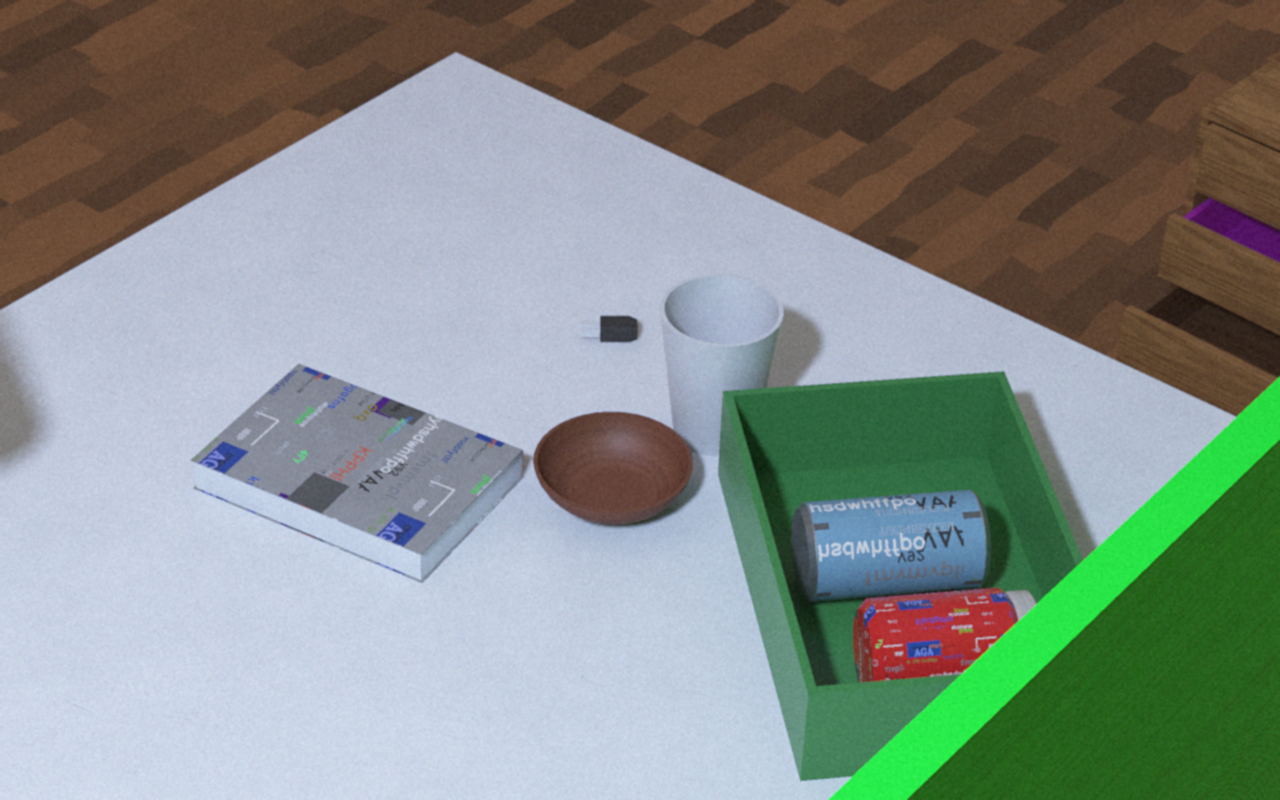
Between the cup at (709, 365) and the can at (890, 545), how far is it?
A) 0.19 metres B) 0.31 metres
A
Work out how far the can at (890, 545) is from the camera's viewpoint.
A) 1.77 metres B) 1.00 metres
A
Report the depth value at the cup at (709, 365).
A) 1.87 metres B) 3.05 metres
A
The point at (628, 462) closer than 1.3 metres to the lens?
A) No B) Yes
A
Find the depth of the bowl at (613, 466).
A) 1.01 metres B) 1.91 metres C) 0.53 metres D) 3.62 metres
B
For the point at (871, 618) and the plug at (611, 329), whose distance to the camera is larger?
A) the point at (871, 618) B) the plug at (611, 329)
B
